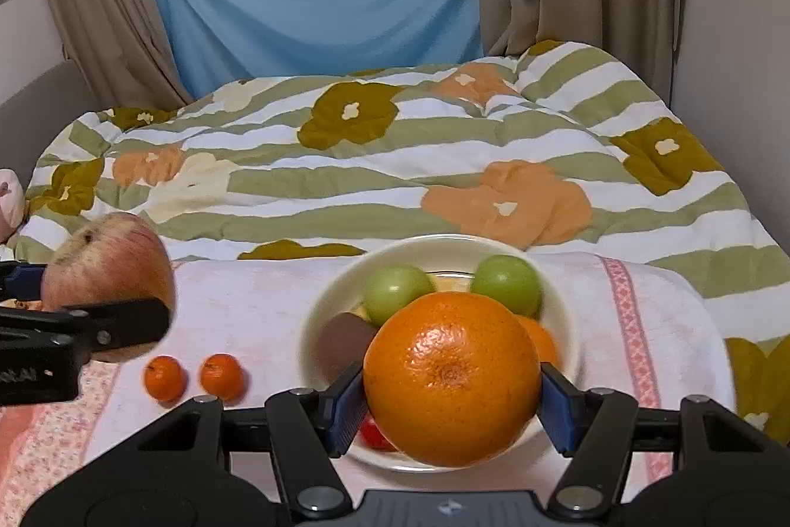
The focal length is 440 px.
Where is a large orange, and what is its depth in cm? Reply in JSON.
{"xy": [453, 367], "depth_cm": 11.1}
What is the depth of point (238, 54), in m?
1.329
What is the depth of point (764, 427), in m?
0.457
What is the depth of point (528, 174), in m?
0.752
